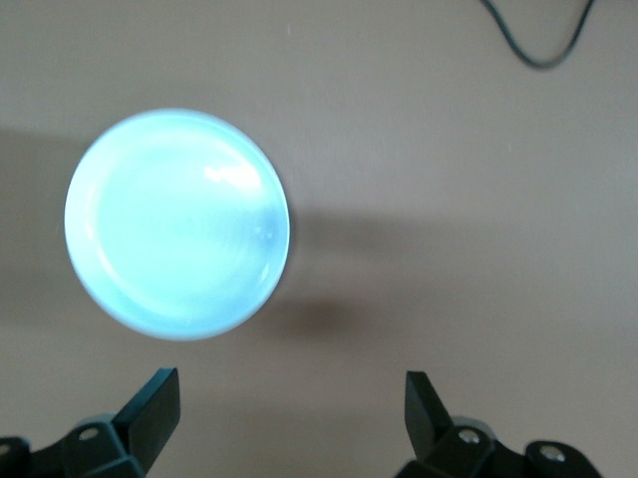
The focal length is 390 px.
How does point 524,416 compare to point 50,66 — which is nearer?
point 50,66

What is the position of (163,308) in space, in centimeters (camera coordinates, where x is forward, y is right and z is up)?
(34.0, -13.9, -6.0)

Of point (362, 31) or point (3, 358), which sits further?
point (3, 358)

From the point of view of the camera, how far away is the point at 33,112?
1.056ft

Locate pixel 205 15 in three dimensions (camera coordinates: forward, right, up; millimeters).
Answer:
(311, -94, 183)

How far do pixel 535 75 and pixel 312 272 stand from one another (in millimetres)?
248

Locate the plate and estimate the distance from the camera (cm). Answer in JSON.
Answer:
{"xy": [177, 225], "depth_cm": 33.3}

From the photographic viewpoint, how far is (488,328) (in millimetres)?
343

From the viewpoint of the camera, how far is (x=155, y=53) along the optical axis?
315 mm

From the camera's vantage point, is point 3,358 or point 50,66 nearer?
point 50,66

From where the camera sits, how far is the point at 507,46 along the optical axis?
312 millimetres

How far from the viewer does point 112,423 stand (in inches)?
4.46

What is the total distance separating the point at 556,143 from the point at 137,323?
0.392 m

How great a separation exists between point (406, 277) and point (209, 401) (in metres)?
0.213

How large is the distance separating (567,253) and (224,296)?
11.91 inches

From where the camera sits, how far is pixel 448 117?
0.320 metres

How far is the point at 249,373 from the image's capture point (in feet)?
1.150

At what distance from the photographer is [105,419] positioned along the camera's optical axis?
118 millimetres
